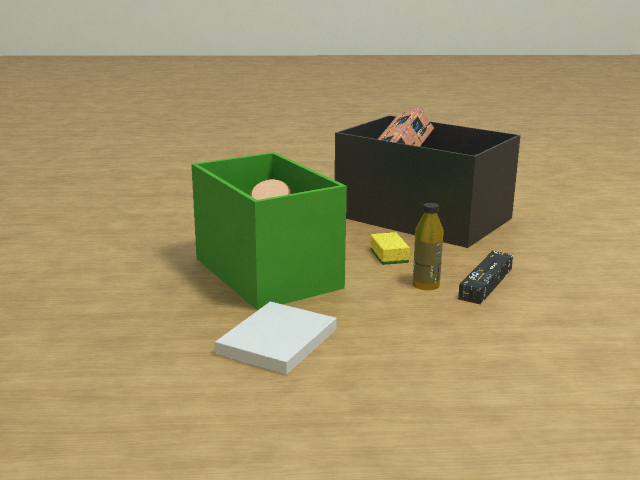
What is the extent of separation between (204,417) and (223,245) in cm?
49.4

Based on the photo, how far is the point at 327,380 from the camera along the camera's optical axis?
125.3 centimetres

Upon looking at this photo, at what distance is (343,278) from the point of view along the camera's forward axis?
1.575 m

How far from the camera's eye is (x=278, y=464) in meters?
1.050

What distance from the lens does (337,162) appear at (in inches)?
76.77

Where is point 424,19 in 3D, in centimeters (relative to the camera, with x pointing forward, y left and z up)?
(481.5, -65.1, 137.4)

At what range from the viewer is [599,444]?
1098 millimetres

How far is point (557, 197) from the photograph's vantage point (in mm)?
2166

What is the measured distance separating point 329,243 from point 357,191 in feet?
1.437

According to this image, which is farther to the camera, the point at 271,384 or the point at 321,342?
the point at 321,342

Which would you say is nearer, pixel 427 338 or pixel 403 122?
pixel 427 338

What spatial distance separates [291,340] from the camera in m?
1.325

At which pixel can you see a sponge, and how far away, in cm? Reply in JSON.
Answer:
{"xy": [389, 248], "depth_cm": 169.3}

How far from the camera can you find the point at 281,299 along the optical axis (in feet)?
4.952

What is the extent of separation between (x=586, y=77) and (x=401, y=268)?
288.6cm

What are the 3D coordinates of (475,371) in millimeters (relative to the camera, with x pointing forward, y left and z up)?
(1282, -258, -218)

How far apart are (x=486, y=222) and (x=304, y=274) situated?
1.838ft

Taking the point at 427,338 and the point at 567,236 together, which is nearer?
the point at 427,338
